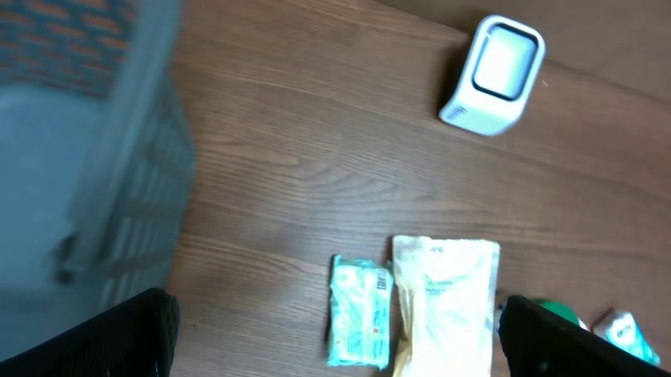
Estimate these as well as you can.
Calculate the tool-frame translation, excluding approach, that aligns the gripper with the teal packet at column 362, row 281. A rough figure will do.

0.03 metres right and 0.20 metres down.

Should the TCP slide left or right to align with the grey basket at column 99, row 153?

Left.

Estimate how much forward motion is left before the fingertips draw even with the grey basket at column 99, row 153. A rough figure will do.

0.06 metres.

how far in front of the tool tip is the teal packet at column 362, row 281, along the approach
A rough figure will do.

0.24 metres.

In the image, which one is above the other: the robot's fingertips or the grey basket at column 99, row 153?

The grey basket at column 99, row 153.

